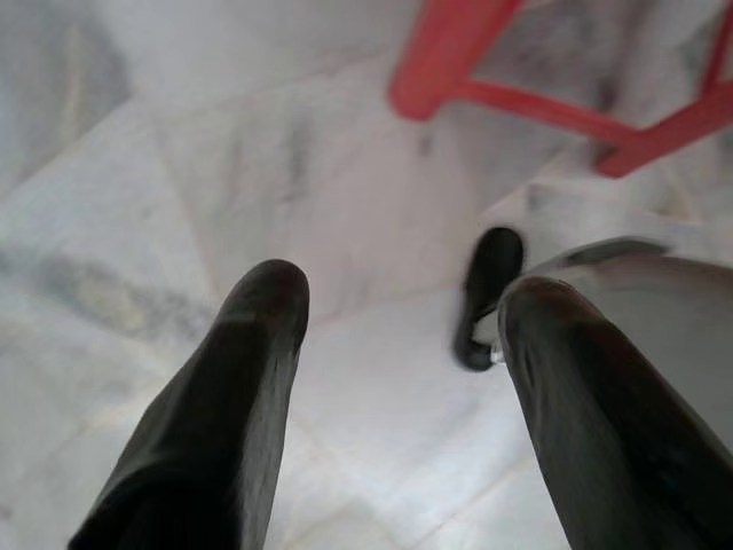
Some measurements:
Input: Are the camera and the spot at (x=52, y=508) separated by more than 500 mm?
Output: Yep
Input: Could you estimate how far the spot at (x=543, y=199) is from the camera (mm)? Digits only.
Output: 625
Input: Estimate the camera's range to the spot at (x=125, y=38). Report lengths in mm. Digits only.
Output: 620
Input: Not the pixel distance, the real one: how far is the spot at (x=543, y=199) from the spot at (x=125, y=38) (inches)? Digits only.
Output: 23.6
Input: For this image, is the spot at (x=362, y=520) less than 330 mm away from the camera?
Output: Nope
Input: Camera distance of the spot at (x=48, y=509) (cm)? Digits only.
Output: 68.2
